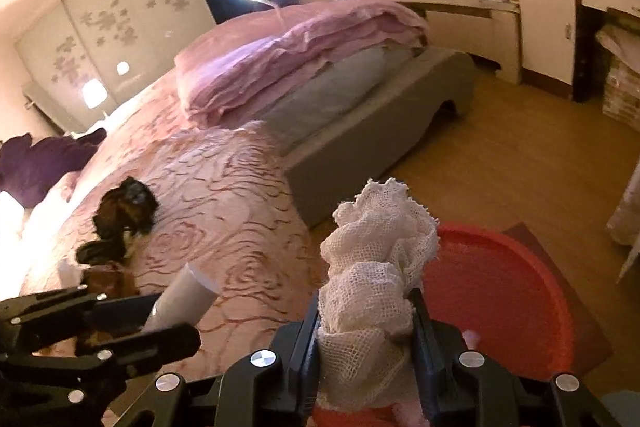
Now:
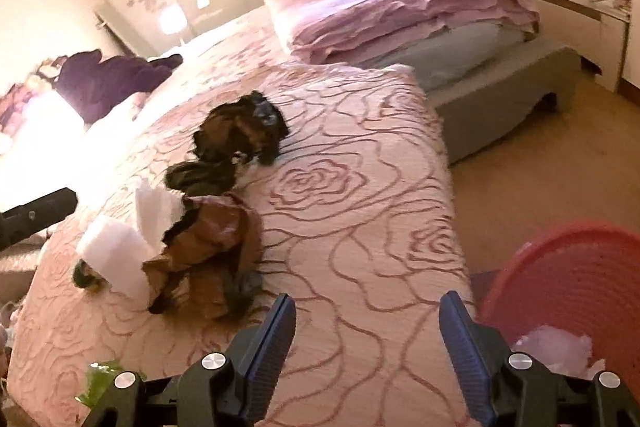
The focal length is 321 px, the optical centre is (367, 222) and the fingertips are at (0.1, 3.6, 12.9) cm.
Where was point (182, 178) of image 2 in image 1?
[86, 255]
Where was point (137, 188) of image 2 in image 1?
[58, 268]
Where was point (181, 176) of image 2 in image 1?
[85, 254]
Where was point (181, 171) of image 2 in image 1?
[84, 249]
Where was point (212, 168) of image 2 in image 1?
[106, 243]
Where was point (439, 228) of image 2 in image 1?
[246, 263]
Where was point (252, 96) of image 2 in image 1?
[126, 182]
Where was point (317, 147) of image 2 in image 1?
[178, 213]
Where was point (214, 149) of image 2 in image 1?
[108, 228]
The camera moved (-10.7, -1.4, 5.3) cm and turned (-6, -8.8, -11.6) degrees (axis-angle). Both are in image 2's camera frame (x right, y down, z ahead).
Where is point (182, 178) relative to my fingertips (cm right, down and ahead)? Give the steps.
In image 1: (86, 255)
Lens distortion: too large to triangulate
Estimated depth: about 22.7 cm
Right of the camera: about -15.0 cm
Down from the camera: about -3.6 cm
Offset = (right, down, depth) - fingertips = (-15.0, -3.6, 22.7) - (0.1, 3.6, 12.9) = (-15.1, -7.2, 9.8) cm
Between the fingers? no
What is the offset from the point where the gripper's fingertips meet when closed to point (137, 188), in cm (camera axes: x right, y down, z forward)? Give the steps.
In image 1: (58, 268)
Lens distortion: too large to triangulate
Estimated depth: about 21.6 cm
Right of the camera: about -19.2 cm
Down from the camera: about -2.8 cm
Offset = (right, down, depth) - fingertips = (-19.2, -2.8, 21.6) - (0.1, 3.6, 12.9) = (-19.3, -6.4, 8.7) cm
Between the fingers? no
